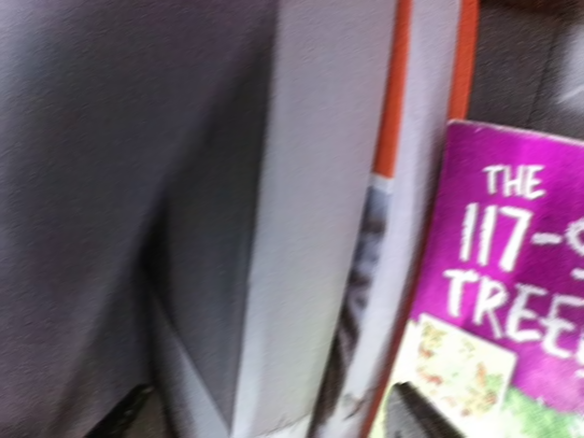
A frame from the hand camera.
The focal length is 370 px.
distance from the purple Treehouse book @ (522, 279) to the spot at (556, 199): 0.9 in
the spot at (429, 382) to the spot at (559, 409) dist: 1.9 in
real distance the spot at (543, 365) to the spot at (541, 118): 3.1 in
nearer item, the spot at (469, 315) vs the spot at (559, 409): the spot at (559, 409)
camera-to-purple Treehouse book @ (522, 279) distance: 3.4 in
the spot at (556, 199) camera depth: 3.0 in
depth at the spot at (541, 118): 4.0 in
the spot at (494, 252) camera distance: 3.7 in
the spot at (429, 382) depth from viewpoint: 4.5 in
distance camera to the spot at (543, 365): 3.1 in
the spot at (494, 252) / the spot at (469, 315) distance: 0.8 in
